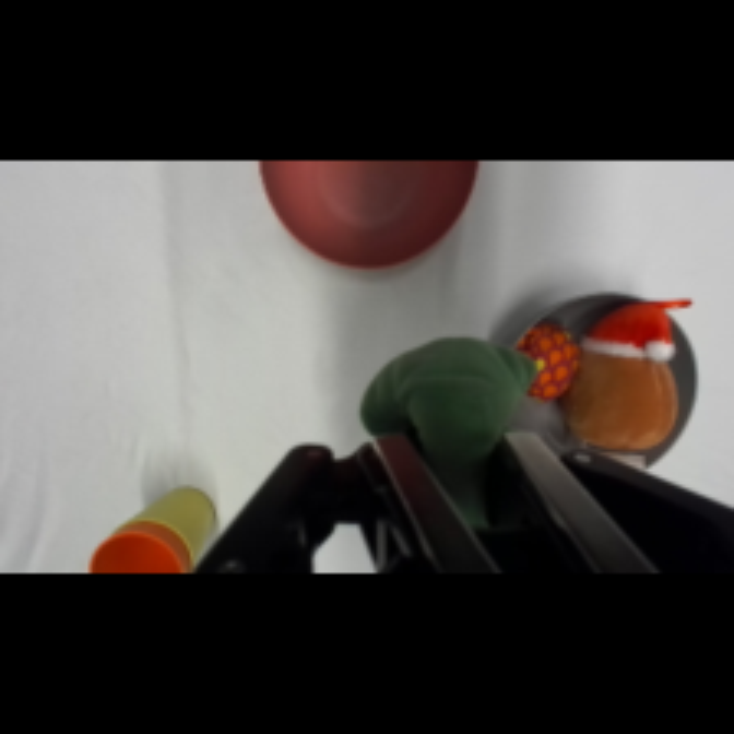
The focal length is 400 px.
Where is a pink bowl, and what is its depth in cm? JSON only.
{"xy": [371, 214], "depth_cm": 37.3}
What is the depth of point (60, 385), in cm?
40.2
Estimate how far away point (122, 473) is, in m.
0.421
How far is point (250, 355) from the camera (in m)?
0.401
